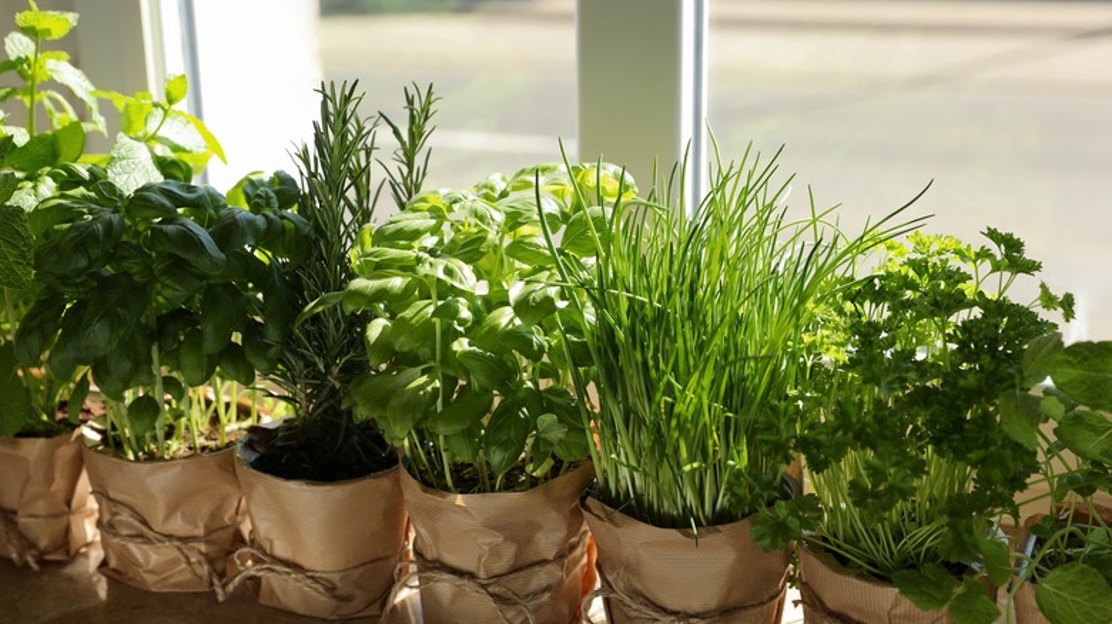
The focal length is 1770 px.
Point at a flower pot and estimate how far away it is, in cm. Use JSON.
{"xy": [321, 542], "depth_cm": 118.9}
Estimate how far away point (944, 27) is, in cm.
121.8
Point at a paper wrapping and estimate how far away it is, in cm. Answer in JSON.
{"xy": [167, 519], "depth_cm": 125.0}
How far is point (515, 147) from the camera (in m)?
1.442
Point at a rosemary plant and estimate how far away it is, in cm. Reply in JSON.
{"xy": [325, 279], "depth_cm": 119.8}
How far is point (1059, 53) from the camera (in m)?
1.174
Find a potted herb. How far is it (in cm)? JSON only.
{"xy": [324, 439], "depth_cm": 123.8}
